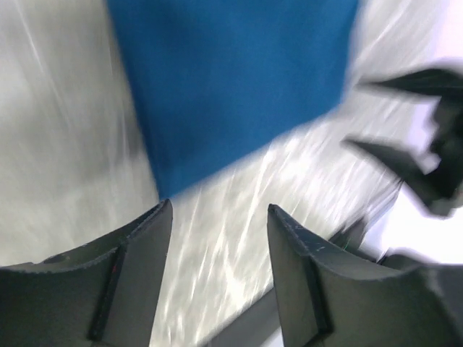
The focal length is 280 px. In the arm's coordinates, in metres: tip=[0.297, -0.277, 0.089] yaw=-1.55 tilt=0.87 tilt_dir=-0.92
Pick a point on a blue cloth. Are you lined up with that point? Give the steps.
Blue cloth: pixel (226, 74)
Where the gripper would land if lowered straight down: (150, 170)
Offset right in the image ≈ 0.060 m
Offset up in the image ≈ 0.062 m
Image right, in the arm's axes = (cos(yaw), sin(yaw)) = (cos(-1.55), sin(-1.55)) = (0.021, -1.000)
Image up, in the arm's axes = (-sin(yaw), cos(yaw)) = (1.000, 0.021)
Move = offset right × image right + offset up × image up = 0.060 × (0.021, -1.000) + 0.062 × (1.000, 0.021) = (0.063, -0.059) m
Target = tip + move = (0.297, -0.277) + (0.063, -0.059) = (0.360, -0.336) m
Length of the move = √(0.063² + (-0.059)²) = 0.086 m
Lined up (within 0.02 m)? 0.086 ≥ 0.02, so no
